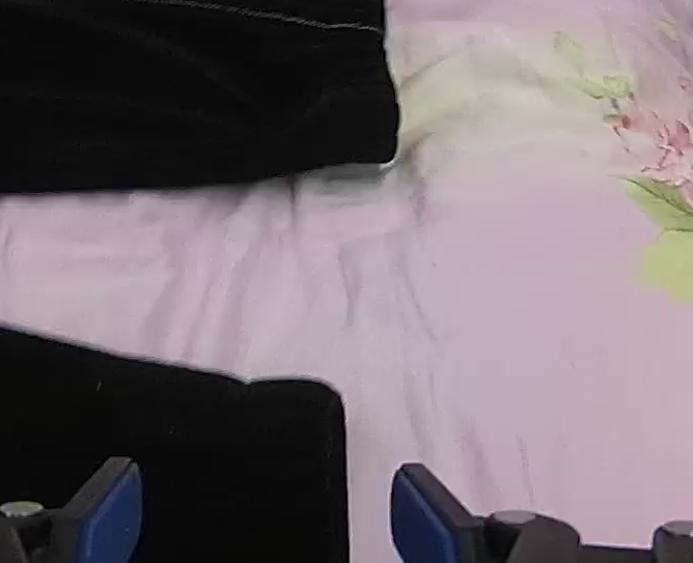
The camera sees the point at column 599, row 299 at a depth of 28.6 centimeters.
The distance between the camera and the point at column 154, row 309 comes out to 27.5 centimeters.
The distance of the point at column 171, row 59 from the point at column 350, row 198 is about 10.6 centimeters.
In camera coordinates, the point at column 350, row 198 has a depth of 32.9 centimeters.
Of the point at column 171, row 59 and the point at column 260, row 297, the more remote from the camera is the point at column 171, row 59.
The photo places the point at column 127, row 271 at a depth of 28.4 centimeters.
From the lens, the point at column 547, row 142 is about 34.8 centimeters away.
